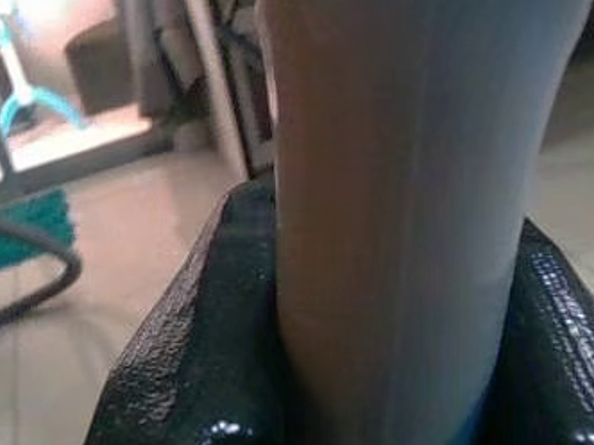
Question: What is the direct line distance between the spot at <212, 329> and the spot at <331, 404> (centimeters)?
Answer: 1.3 cm.

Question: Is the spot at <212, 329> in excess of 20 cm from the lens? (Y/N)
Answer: N.

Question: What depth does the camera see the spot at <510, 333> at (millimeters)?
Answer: 63 mm.

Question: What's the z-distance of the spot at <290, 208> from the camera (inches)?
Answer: 2.4 in.

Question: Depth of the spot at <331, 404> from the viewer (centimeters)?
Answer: 6.5 cm.

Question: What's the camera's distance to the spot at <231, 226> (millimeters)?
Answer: 72 mm.

